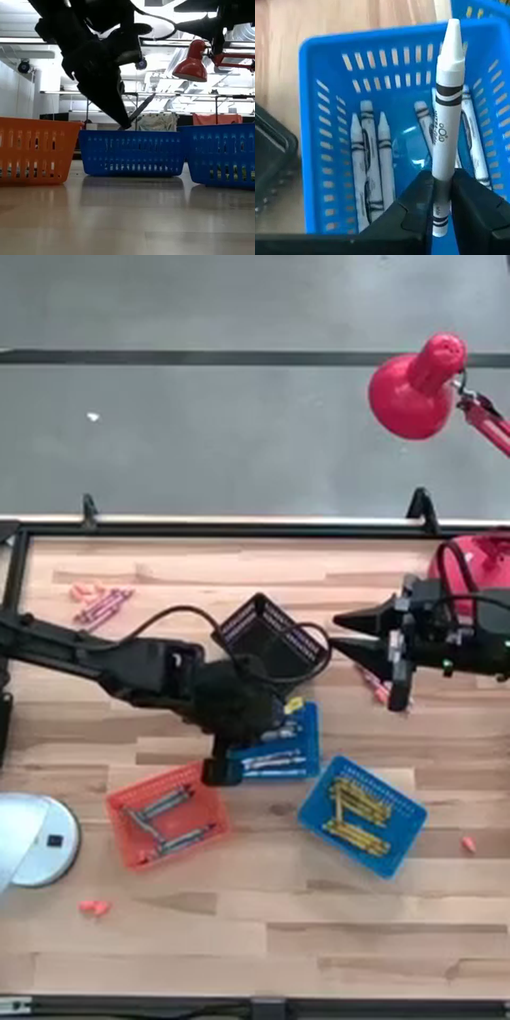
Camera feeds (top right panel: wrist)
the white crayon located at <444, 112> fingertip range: 4.1 centimetres.
